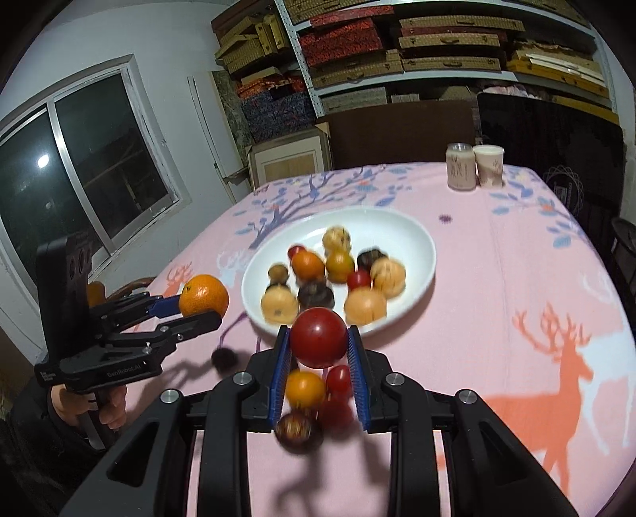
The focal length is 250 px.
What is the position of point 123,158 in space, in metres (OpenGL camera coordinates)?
(-1.169, 0.669, -0.984)

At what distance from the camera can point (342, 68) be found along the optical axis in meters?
0.996

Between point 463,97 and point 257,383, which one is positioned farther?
point 463,97

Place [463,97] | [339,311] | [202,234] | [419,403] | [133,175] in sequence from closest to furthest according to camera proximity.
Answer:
[419,403] → [339,311] → [202,234] → [463,97] → [133,175]

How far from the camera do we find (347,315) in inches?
9.63

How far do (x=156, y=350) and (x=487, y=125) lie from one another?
134.2 centimetres

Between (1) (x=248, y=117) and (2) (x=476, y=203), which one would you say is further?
(1) (x=248, y=117)

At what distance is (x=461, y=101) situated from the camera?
33.46 inches

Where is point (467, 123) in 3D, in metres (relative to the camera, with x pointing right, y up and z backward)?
(0.750, 0.748, -0.906)

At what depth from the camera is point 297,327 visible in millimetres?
116

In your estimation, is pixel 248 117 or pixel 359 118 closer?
pixel 359 118

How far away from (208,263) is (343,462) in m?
0.432

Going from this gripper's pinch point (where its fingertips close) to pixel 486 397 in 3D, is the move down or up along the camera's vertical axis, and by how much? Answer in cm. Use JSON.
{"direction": "down", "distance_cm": 7.1}

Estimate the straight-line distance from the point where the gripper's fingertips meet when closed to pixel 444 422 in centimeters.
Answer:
8.0

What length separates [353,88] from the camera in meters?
1.098

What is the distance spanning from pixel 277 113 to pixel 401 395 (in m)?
1.786

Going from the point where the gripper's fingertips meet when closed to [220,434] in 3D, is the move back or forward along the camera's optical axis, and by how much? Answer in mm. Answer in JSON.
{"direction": "back", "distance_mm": 80}

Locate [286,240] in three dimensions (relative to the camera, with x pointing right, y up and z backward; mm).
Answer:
(-54, 50, -399)

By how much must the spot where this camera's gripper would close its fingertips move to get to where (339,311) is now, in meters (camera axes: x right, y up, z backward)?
(0.021, -0.009, -0.147)

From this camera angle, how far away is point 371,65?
92.2cm

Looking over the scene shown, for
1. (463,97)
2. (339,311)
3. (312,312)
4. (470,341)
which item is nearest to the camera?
(312,312)

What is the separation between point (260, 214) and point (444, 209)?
0.423 meters

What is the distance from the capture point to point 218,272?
429mm

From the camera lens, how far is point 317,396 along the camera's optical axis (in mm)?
186

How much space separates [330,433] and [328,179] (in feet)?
2.025

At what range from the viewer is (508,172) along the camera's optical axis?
42.6 centimetres

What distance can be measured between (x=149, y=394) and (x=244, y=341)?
168mm
